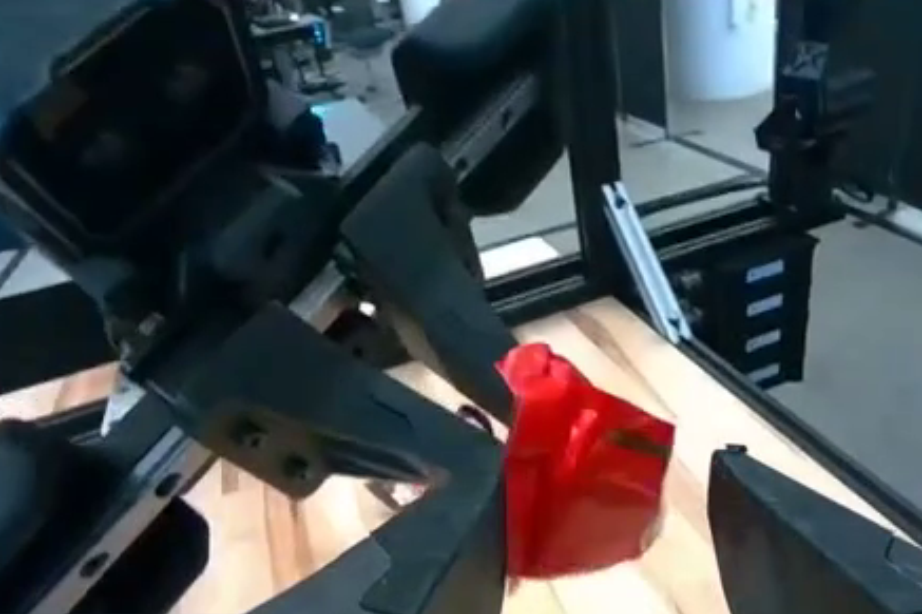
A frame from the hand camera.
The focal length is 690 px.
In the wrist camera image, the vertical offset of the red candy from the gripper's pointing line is 0.3 inches up.
